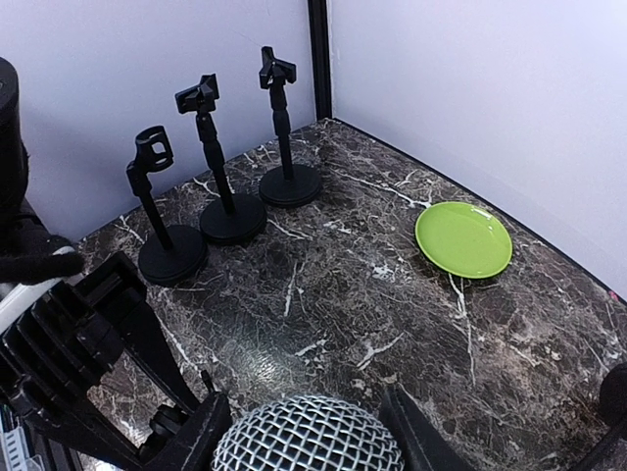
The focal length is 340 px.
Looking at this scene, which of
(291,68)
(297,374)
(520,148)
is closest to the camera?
(297,374)

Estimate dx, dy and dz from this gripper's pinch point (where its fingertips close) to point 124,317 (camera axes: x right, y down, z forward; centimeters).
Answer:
(-8.3, -1.5, 4.2)

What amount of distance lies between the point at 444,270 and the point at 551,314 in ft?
0.556

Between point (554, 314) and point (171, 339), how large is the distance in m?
0.509

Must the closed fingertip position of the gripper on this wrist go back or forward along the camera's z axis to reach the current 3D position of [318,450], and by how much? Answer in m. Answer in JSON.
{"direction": "back", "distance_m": 0.032}

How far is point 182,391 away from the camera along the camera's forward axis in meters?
0.144

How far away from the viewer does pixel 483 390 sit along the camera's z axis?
313mm

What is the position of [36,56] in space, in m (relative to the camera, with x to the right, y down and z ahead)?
(-0.423, -0.284, 0.359)

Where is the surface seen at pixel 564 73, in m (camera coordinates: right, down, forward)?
(0.354, -0.222, 0.324)

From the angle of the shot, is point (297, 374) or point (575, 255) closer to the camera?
point (297, 374)

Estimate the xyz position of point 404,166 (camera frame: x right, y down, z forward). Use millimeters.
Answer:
(188, -132, 607)

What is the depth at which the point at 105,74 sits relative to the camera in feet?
1.491

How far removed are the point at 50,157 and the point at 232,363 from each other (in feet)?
1.541

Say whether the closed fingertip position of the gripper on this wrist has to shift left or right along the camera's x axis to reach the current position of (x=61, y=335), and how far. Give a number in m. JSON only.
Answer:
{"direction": "left", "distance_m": 0.057}

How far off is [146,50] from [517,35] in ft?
1.946

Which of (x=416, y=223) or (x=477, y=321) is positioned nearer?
(x=477, y=321)

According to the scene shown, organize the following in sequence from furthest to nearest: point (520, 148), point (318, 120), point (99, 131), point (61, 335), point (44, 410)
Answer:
point (318, 120) > point (99, 131) > point (520, 148) > point (44, 410) > point (61, 335)

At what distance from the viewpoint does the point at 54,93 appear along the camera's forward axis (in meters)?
0.412

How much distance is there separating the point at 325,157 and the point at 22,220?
1.845 ft

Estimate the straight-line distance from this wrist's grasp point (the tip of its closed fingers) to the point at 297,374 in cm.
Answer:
27.8

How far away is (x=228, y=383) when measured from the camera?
34.7 cm

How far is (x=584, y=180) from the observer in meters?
0.372

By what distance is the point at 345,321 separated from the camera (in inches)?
15.55

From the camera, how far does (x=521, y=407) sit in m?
0.288

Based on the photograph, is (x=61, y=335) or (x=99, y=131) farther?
(x=99, y=131)

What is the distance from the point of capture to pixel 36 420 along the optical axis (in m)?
0.095

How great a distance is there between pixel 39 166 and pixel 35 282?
1.887 feet
